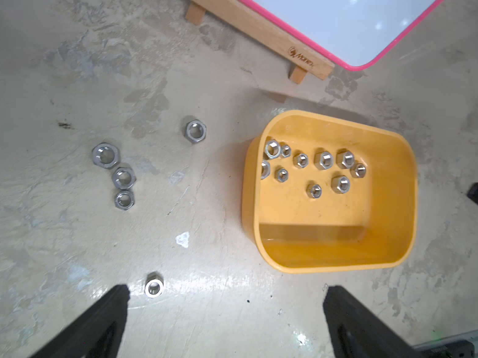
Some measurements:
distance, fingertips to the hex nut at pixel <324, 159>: 266 mm
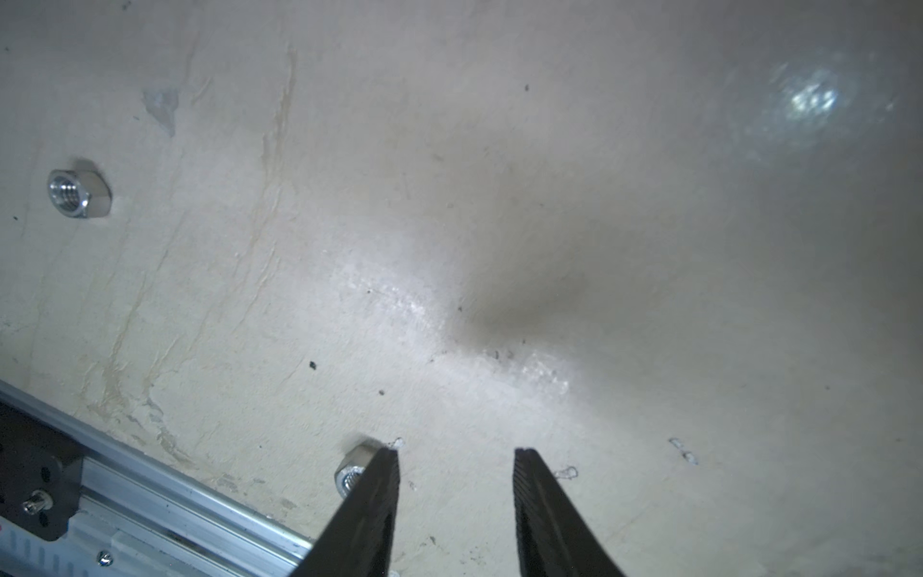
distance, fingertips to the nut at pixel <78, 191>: 197 mm
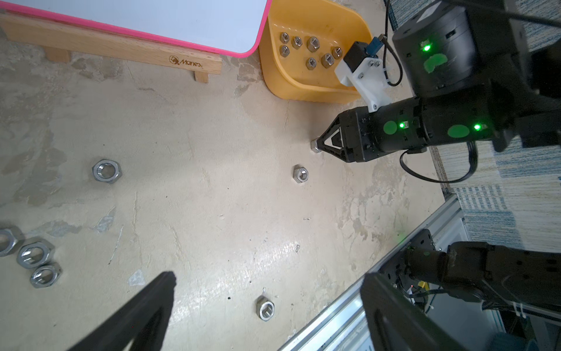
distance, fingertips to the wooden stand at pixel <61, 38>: 270 mm
